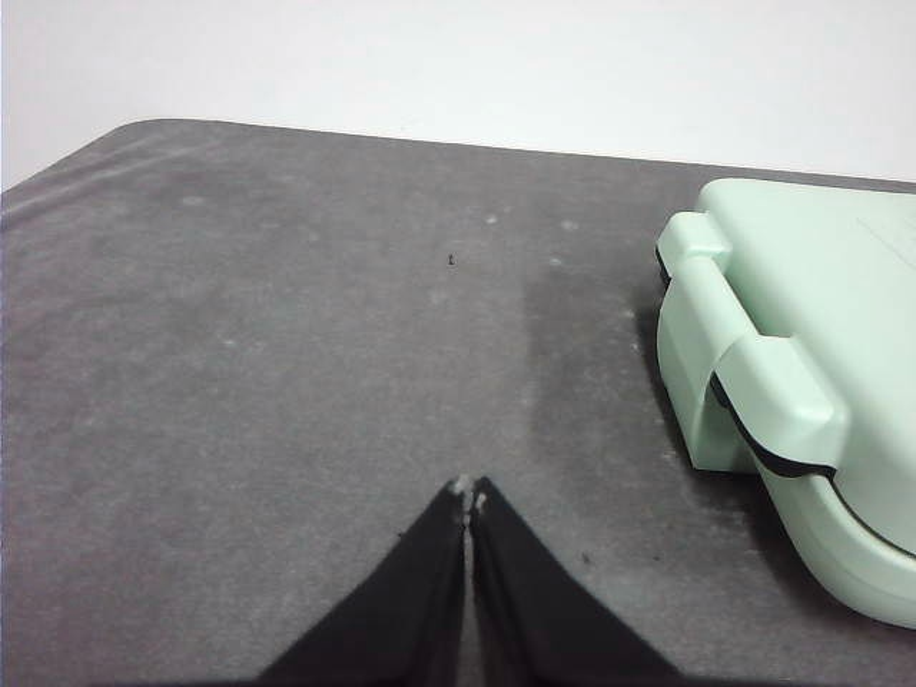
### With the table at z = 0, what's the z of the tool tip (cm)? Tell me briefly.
The tool tip's height over the table is 11.4 cm.

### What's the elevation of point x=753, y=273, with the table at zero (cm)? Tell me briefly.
Point x=753, y=273 is 8.0 cm above the table.

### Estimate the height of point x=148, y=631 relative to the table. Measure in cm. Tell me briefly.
Measured up from the table, point x=148, y=631 is at 0.0 cm.

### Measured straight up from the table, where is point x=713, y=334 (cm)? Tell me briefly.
Point x=713, y=334 is 6.8 cm above the table.

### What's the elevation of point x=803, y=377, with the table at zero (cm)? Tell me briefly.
Point x=803, y=377 is 8.0 cm above the table.

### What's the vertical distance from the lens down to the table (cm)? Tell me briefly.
The camera is 20.7 cm above the table.

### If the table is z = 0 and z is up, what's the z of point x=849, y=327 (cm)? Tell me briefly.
Point x=849, y=327 is 8.9 cm above the table.

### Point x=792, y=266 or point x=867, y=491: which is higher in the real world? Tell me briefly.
Of point x=792, y=266 and point x=867, y=491, point x=792, y=266 is higher.

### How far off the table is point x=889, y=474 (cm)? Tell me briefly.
Measured up from the table, point x=889, y=474 is at 7.7 cm.

